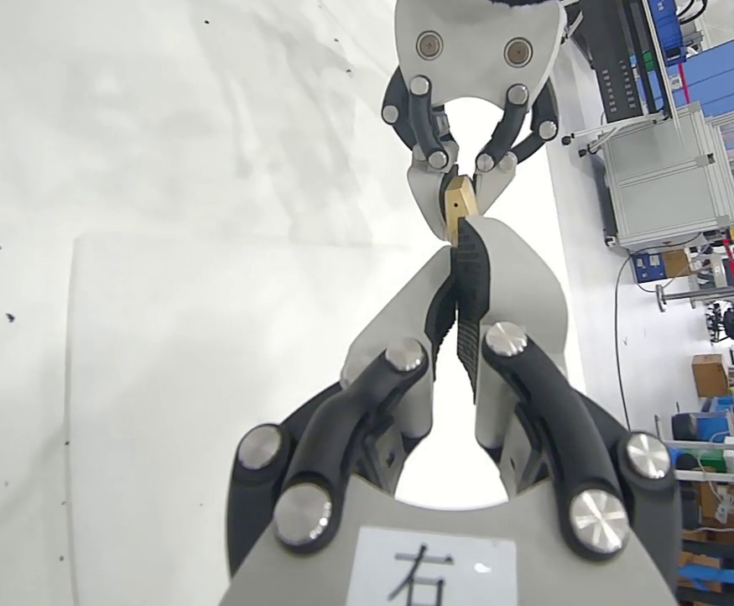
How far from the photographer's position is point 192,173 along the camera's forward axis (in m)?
0.211

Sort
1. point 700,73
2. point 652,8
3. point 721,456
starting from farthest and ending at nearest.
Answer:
point 700,73, point 721,456, point 652,8

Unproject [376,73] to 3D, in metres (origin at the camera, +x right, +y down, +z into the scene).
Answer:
(0.008, -0.182, 0.300)

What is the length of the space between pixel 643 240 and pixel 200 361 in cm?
340.0

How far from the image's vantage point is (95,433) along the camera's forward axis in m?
0.179

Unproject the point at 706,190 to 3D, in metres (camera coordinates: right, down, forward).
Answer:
(2.446, -0.780, 2.392)

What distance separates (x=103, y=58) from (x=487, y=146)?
7.39 inches

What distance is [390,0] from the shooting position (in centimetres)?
31.9

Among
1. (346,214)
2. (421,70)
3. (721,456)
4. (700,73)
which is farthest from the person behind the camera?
(700,73)

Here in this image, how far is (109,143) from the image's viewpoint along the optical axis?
18.9 cm

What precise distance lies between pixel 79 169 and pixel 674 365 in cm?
509.7

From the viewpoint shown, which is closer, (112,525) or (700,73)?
(112,525)

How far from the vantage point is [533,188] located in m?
0.452

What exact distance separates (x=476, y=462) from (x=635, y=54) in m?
3.185

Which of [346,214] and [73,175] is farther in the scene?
[346,214]

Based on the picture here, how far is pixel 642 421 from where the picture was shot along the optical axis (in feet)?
9.532

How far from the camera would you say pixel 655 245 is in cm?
287.7

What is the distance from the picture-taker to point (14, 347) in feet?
0.542

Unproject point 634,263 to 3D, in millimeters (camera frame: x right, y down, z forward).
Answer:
(2490, -336, 3318)

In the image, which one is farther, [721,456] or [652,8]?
[721,456]

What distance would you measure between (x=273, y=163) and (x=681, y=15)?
15.164 ft

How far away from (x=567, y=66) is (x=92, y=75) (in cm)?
382.1

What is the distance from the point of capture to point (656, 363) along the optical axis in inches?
133.73
